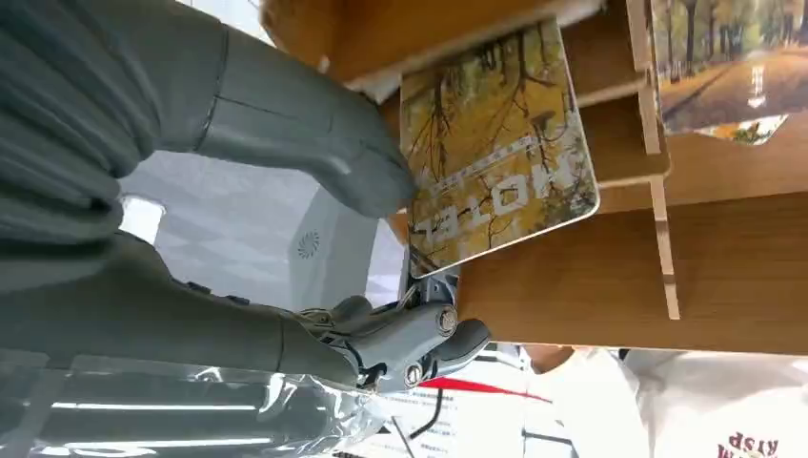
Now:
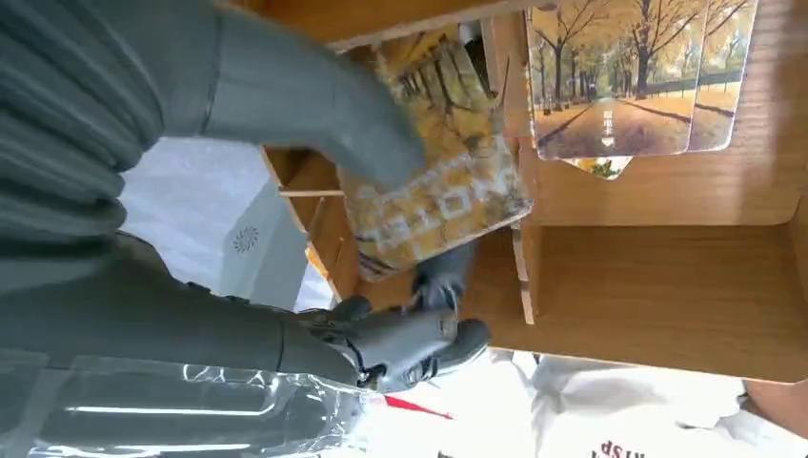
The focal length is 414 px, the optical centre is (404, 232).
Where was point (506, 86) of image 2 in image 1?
[645, 62]
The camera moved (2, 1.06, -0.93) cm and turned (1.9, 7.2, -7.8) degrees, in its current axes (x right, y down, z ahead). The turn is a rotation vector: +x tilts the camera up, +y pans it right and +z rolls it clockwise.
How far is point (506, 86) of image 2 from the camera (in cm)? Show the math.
In image 1: (645, 62)
Lens distortion: small
Without the rotation = (645, 62) rotated by (-1.9, -7.2, 7.8) degrees = (596, 116)
Shift in x = 596 - 506 = 90 px
Pixels from centre = 596 - 404 = 192 px
Depth = (focal length * move right - pixels from centre * move ahead) / shift = (414 * 2 - 192 * (-0.93)) / 90 = (828 - (-178.56)) / 90 = 1006.56 / 90 = 11.2 cm
